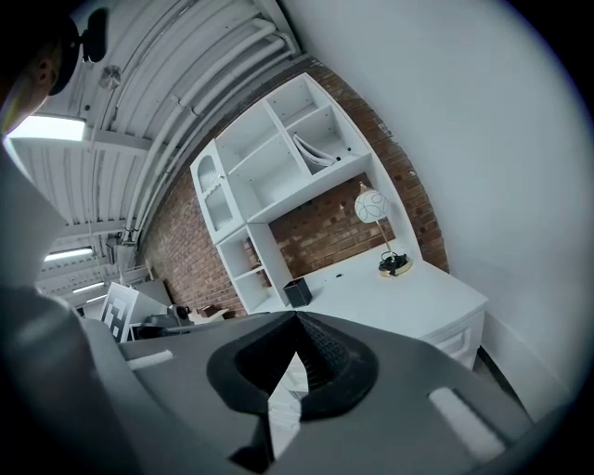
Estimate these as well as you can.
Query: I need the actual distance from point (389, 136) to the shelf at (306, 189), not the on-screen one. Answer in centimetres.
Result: 68.3 centimetres
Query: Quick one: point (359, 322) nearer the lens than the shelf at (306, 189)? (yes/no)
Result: yes
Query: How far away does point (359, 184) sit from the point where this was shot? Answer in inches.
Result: Roughly 31.2 inches from the viewpoint.
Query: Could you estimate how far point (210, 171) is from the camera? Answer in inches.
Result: 30.9 inches from the camera.
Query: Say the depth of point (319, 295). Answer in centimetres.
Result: I'd say 68.7 centimetres.
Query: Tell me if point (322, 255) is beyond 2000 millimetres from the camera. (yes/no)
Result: no
